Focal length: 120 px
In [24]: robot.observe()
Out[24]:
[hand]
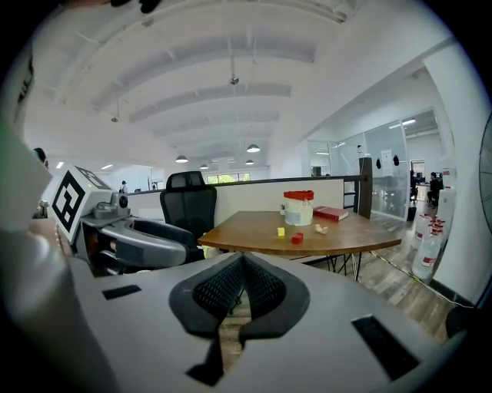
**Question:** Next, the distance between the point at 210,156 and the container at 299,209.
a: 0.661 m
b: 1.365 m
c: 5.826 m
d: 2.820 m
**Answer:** c

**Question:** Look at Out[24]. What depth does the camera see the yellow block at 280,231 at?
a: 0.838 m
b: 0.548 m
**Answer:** b

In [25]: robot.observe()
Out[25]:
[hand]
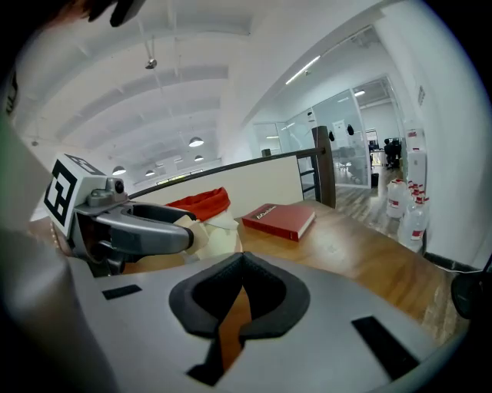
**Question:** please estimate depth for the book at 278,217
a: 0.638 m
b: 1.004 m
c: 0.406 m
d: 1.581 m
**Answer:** c

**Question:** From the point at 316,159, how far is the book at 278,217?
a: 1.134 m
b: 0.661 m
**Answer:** a

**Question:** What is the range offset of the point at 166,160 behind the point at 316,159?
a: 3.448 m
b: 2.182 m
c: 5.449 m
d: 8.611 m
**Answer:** a

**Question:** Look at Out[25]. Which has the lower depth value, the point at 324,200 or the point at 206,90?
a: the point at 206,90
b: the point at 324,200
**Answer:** b

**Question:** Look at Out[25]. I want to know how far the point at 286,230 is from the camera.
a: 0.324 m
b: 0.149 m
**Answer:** a

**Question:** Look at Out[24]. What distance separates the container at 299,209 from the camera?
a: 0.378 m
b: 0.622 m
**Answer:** b

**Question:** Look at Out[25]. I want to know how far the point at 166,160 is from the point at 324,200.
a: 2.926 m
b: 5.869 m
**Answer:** b

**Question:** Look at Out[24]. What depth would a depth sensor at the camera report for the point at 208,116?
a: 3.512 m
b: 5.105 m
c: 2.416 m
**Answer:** a

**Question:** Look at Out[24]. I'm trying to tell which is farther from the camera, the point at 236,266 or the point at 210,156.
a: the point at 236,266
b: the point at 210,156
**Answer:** b

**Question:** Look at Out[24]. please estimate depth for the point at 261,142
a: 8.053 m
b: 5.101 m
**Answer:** b

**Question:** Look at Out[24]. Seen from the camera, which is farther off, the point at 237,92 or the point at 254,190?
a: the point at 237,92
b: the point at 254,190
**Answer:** a

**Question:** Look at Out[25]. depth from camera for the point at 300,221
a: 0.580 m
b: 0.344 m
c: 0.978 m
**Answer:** b

